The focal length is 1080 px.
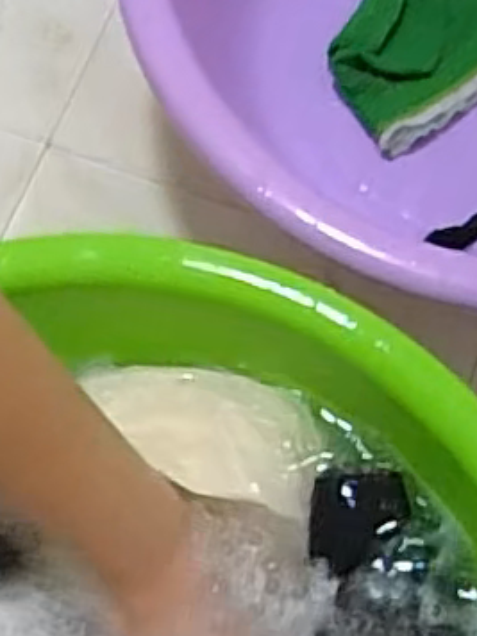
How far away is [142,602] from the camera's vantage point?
1.624 ft

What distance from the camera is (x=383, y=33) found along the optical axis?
26.69 inches

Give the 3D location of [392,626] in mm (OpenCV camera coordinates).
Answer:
(69, 137, 477)

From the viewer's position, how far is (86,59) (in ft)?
2.265

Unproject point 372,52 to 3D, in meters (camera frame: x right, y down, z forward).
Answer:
(0.085, -0.167, 0.674)

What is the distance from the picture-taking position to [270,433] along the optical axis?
20.23 inches

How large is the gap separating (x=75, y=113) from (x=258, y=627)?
0.355 m

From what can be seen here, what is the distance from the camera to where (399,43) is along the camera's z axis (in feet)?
2.216

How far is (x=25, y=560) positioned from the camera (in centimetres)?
51.3

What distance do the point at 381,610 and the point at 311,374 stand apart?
0.112 metres

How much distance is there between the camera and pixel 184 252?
499 mm

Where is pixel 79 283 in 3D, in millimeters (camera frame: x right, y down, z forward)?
(-72, -16, 496)

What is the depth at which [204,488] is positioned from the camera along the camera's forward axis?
0.511 meters

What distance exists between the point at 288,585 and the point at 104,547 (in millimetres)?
86

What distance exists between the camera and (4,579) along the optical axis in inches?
20.19
